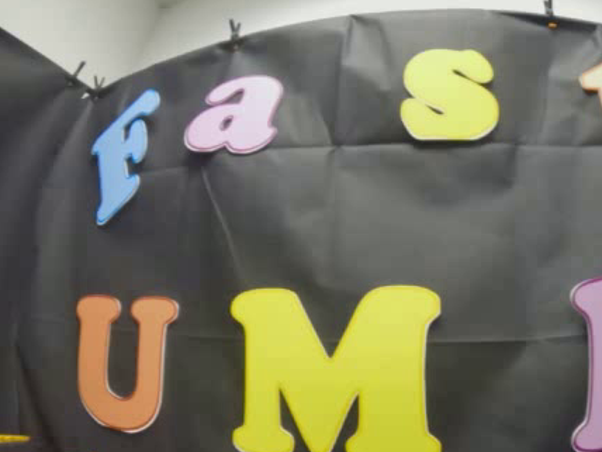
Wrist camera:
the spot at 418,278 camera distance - 71 cm.
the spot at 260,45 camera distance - 102 cm.
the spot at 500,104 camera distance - 80 cm.
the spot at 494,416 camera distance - 59 cm.
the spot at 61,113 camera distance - 102 cm.
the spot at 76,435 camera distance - 81 cm.
